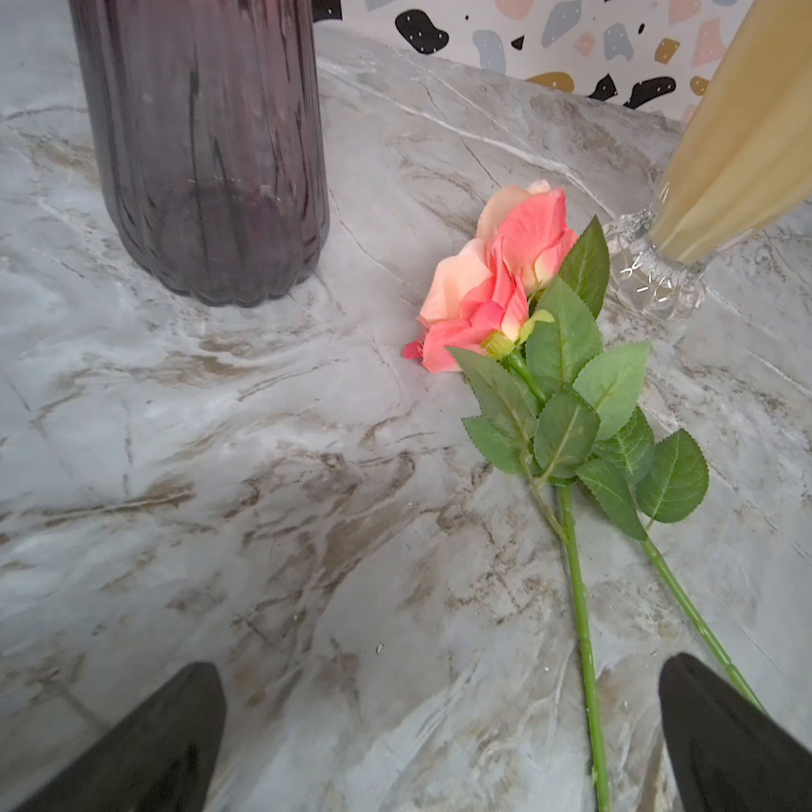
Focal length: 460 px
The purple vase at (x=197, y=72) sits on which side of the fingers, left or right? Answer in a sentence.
In the photo, the purple vase at (x=197, y=72) is found to the left of the gripper.
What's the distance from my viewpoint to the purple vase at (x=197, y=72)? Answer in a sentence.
Seen from the camera, the purple vase at (x=197, y=72) lies at a depth of 158mm.
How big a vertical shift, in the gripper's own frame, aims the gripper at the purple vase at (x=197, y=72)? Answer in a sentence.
Aligning the fingers with the purple vase at (x=197, y=72), as seen in the wrist camera, takes a vertical move of 119mm up.
